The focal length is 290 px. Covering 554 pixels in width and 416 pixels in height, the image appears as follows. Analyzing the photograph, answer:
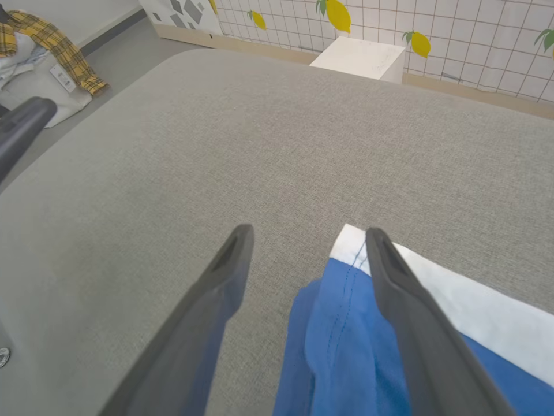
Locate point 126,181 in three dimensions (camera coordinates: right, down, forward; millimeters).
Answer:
(-182, -32, 358)

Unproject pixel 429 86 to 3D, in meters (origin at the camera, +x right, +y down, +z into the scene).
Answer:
(0.442, -0.354, 0.792)

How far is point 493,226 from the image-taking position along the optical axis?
0.214 meters

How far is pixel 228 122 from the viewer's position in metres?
0.372

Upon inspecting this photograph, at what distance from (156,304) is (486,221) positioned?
28.8 centimetres

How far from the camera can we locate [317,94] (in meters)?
0.370

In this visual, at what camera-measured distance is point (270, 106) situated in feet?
1.222

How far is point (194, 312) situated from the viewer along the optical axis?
0.071 metres

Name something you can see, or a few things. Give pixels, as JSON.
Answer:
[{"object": "white band", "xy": [482, 323]}, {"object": "blue cloth", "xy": [332, 341]}]

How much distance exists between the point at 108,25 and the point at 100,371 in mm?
2084

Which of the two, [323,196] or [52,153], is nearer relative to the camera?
[323,196]

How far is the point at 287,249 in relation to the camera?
0.247 meters

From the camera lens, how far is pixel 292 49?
40.50 inches

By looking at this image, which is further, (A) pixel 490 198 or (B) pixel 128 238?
(B) pixel 128 238

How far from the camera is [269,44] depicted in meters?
1.078

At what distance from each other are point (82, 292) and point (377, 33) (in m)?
0.892

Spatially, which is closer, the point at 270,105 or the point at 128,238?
the point at 128,238

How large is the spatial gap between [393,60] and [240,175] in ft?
2.170
